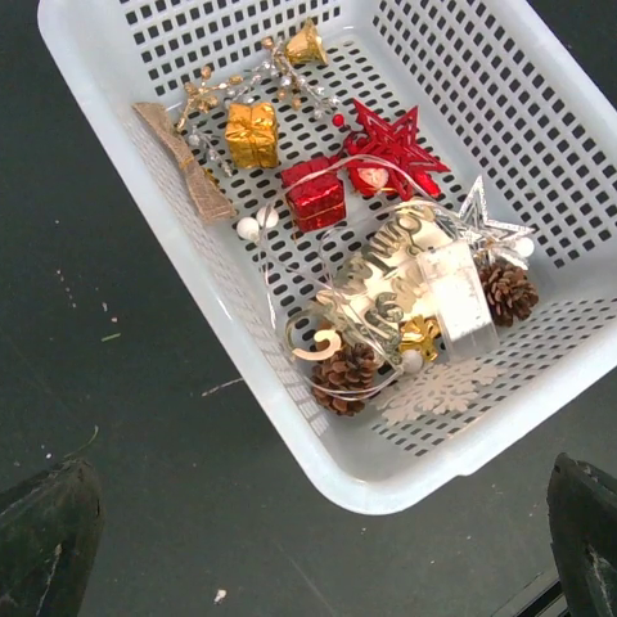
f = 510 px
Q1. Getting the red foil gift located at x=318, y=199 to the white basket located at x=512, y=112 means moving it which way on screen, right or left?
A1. right

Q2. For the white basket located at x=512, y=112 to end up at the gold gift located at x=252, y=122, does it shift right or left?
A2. left

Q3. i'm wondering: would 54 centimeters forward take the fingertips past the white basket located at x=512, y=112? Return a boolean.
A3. true

